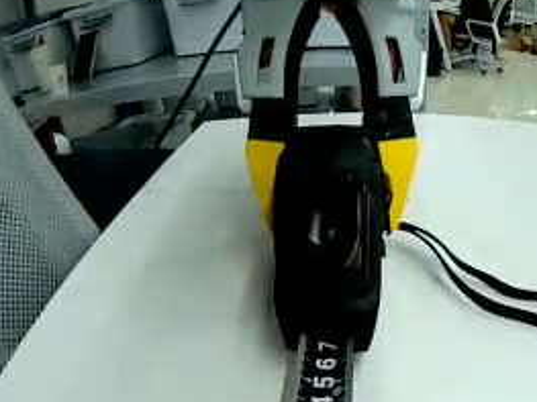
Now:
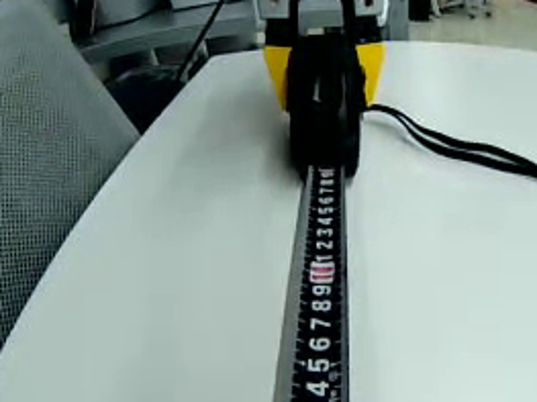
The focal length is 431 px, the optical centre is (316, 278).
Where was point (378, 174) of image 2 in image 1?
[402, 335]
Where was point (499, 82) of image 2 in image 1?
out of view
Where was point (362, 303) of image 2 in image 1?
out of view
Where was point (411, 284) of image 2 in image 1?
out of view
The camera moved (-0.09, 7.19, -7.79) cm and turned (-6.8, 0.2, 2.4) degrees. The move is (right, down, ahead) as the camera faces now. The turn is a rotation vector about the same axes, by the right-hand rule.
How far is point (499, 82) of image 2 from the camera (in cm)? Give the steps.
Same point in image 1: out of view, so can't triangulate
Depth ≈ 40.4 cm
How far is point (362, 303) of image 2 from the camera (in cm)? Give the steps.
Same point in image 1: out of view, so can't triangulate
Depth ≈ 20.5 cm
